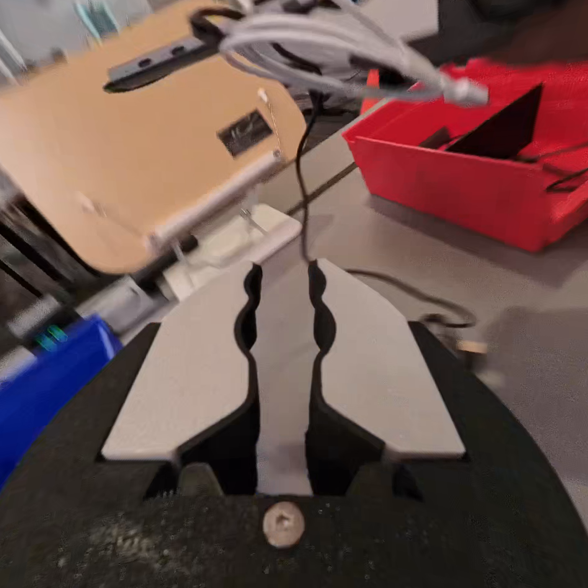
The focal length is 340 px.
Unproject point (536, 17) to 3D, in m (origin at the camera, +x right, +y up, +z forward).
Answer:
(0.117, 0.133, 0.163)

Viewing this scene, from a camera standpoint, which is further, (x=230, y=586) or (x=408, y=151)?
(x=408, y=151)

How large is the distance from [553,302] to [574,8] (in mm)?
221

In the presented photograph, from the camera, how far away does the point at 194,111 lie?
1.387 feet

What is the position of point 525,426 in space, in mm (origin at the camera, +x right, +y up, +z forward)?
(166, -95, 246)

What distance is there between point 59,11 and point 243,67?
23.272 feet

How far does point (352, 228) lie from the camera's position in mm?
491

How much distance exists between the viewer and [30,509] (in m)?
0.054

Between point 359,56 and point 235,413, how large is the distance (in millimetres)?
170

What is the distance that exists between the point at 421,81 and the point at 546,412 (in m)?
0.239

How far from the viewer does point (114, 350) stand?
0.326 metres

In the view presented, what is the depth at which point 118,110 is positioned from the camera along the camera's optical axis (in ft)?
1.297

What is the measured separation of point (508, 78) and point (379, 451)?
56.9 centimetres

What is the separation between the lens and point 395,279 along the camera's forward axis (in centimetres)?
39.0

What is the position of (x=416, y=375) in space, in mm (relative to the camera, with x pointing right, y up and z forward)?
(28, -19, 78)

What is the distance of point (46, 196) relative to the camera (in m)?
0.372

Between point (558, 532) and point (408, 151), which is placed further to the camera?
point (408, 151)

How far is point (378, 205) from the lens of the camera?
0.507m

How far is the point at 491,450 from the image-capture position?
0.063 m

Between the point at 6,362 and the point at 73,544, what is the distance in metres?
0.713
